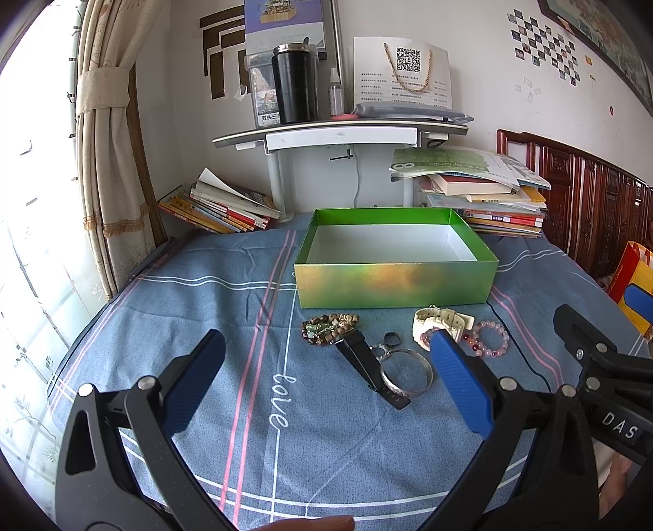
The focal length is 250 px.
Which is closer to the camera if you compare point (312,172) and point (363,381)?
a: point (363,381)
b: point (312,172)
a
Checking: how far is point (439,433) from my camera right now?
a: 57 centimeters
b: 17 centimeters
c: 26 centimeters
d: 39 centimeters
b
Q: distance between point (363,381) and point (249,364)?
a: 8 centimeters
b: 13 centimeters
b
